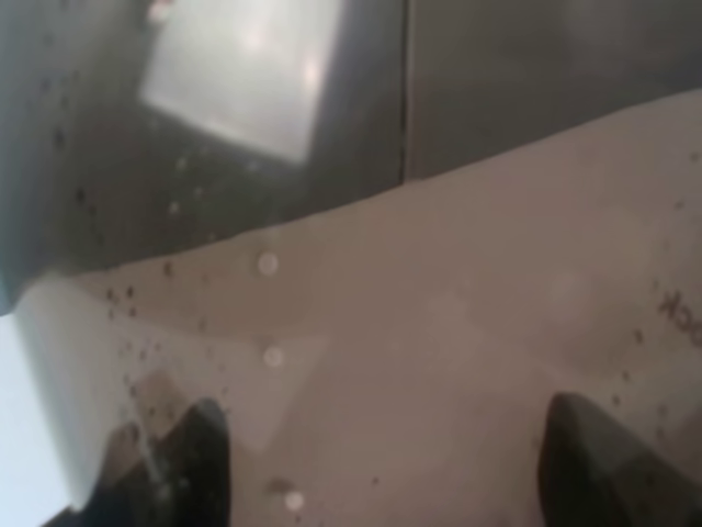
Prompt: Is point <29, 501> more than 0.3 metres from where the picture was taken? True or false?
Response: false

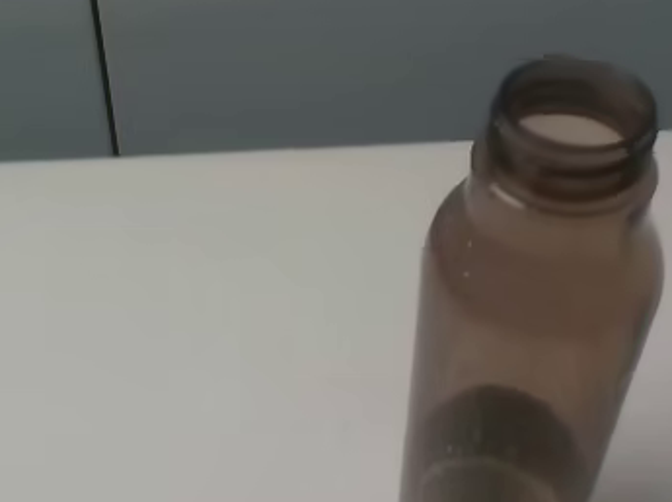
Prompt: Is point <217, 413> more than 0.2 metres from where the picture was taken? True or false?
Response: true

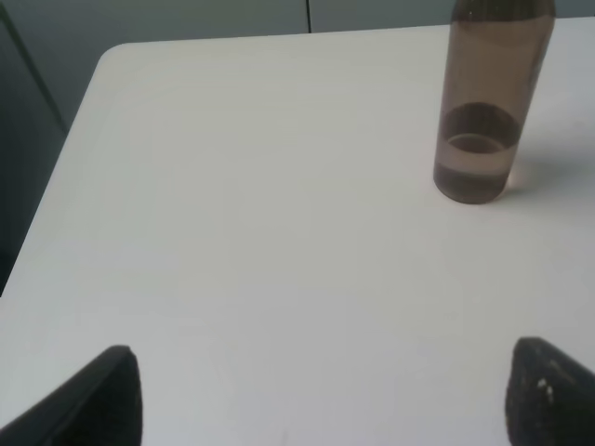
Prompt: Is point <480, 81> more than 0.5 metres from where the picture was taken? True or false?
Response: false

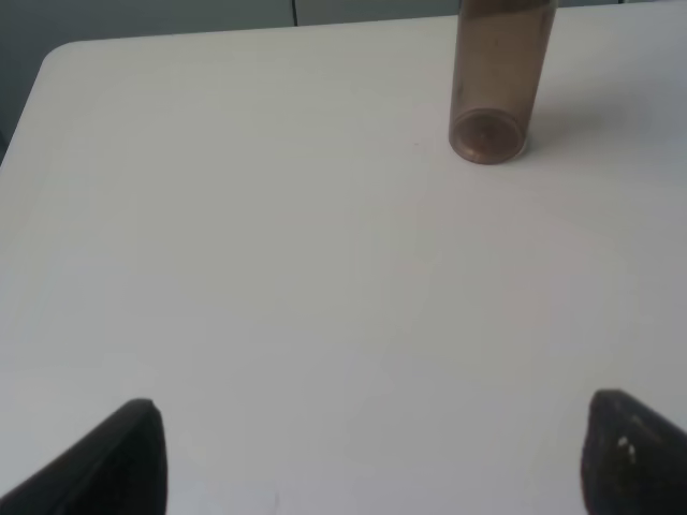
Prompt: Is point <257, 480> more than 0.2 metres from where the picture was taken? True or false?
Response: true

